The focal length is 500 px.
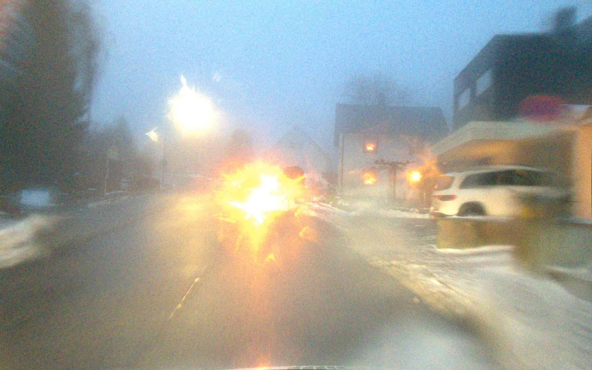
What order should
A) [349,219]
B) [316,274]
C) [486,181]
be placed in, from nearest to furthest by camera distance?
[316,274]
[486,181]
[349,219]

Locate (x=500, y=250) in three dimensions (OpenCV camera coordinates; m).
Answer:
(4.57, 1.50, 11.39)

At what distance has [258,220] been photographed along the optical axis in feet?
68.2

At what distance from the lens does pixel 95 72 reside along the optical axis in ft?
65.1

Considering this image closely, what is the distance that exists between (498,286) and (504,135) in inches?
296

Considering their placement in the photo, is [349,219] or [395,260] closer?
[395,260]

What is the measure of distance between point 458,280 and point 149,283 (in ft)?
15.5

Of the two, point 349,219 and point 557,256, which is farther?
point 349,219

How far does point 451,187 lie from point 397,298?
6812 millimetres

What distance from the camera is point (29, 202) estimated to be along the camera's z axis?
22292 mm

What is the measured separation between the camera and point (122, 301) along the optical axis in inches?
256

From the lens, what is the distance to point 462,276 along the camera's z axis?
26.1 feet

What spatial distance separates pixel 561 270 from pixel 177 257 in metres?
7.01

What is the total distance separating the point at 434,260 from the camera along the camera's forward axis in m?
10.2

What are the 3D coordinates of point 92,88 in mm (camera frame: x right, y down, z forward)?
(-8312, -3539, 19871)

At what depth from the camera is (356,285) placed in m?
7.65

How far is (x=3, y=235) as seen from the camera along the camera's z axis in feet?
36.0

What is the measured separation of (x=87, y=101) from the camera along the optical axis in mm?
19929

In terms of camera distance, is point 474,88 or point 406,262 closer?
point 406,262

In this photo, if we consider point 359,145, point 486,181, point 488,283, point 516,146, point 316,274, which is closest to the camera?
point 488,283

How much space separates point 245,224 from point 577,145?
34.9ft

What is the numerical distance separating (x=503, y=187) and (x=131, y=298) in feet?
30.1

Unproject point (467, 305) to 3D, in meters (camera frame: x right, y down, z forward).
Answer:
(2.01, 1.42, 6.02)
